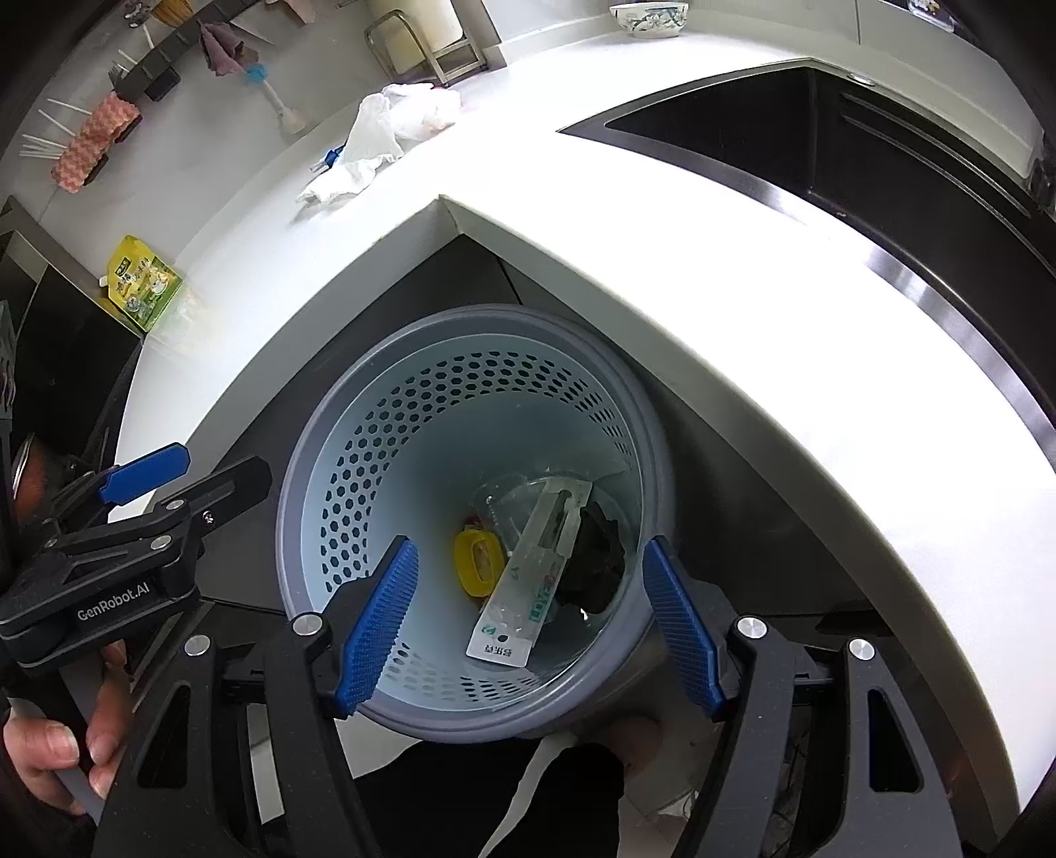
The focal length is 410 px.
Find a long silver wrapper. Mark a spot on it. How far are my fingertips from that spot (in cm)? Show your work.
Where the fingertips would meet: at (533, 562), depth: about 12.9 cm
Long silver wrapper: at (528, 581), depth: about 36.5 cm
Ahead = object depth - fingertip depth = 36.5 - 12.9 = 23.6 cm
Right of the fingertips: about -0.3 cm
Down from the fingertips: about 8.6 cm
Total distance = sqrt(ahead^2 + right^2 + down^2) = sqrt(23.6^2 + (-0.3)^2 + 8.6^2) = 25.1 cm
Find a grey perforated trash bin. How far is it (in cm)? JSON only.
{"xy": [297, 476], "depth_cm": 26.6}
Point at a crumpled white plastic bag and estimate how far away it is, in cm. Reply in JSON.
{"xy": [375, 138], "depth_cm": 27.4}
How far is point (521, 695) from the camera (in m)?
0.183
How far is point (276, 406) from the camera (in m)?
0.263
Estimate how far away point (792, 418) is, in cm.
10.4
